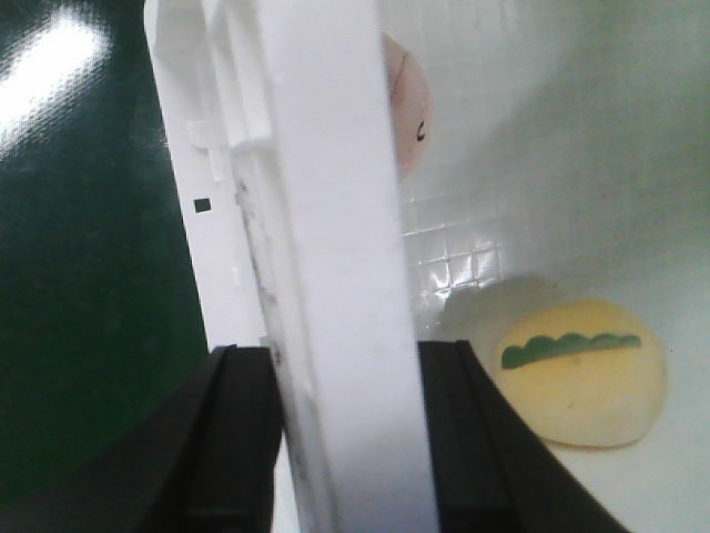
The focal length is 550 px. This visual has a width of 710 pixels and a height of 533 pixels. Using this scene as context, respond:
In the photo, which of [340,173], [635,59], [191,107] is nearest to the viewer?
[340,173]

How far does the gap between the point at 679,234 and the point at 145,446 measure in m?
0.370

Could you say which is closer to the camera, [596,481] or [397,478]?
[397,478]

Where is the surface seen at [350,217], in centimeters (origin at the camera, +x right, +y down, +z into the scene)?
(0.1, -0.4, 6.9)

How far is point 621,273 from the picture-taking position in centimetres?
34.6

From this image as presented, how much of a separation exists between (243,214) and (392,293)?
13.5 centimetres

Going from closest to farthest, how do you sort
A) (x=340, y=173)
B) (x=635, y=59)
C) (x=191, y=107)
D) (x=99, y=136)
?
(x=340, y=173) → (x=191, y=107) → (x=99, y=136) → (x=635, y=59)

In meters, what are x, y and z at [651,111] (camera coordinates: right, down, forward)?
(0.192, -0.084, 0.347)

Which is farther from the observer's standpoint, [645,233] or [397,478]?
[645,233]

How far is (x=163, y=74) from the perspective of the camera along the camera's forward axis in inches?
9.81

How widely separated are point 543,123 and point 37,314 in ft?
1.011

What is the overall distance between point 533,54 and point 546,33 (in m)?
0.015

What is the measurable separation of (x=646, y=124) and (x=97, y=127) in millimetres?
325

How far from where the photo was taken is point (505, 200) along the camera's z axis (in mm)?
330

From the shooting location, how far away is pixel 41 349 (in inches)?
11.87

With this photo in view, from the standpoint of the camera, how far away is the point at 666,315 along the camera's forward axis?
0.343 meters

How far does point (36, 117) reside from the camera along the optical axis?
0.296 m

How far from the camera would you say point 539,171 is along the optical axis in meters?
0.334

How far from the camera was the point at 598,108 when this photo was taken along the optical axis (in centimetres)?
33.9

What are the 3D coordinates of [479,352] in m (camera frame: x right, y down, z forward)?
(0.080, 0.063, 0.325)

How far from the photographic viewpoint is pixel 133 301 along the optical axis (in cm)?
29.9

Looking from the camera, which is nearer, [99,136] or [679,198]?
[99,136]

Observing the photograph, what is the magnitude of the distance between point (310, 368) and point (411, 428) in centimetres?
1.5
